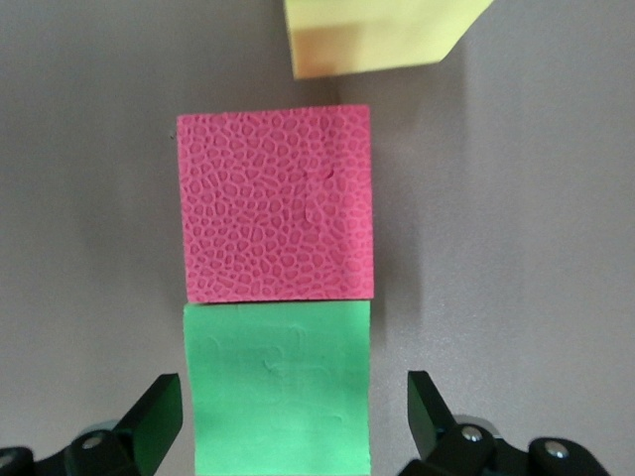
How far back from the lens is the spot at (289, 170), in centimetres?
Estimated at 11.3 cm.
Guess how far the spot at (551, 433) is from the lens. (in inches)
I'd say 7.3 in.
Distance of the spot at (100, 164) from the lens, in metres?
Maybe 0.184 m.
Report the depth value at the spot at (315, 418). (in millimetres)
119 mm from the camera.
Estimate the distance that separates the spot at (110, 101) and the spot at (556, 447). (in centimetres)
Just about 21.5 cm.
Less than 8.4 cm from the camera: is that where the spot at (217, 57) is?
no
